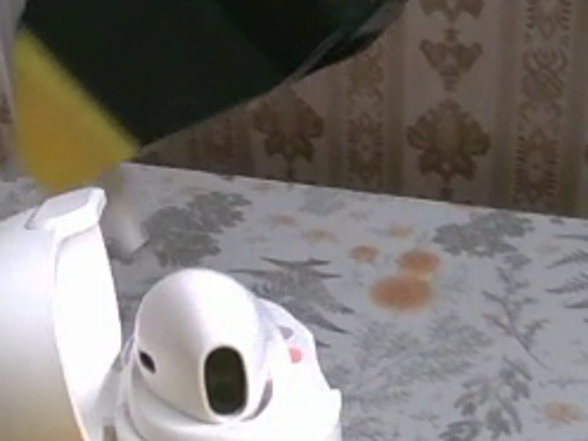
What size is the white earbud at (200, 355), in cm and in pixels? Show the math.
True size ≈ 1.3 cm
Edge pixels: (190, 419), (215, 274)
Size in the image = √((215 - 190)² + (419 - 274)²) = 147 px
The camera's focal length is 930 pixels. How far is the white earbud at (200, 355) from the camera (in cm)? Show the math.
Depth = focal length × true size / size in the image = 930 × 1.3 / 147 = 8.2 cm
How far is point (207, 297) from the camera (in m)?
0.079
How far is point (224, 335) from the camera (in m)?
0.077
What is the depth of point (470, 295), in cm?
59.2
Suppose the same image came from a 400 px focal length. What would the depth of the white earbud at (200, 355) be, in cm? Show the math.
Depth = focal length × true size / size in the image = 400 × 1.3 / 147 = 3.5 cm
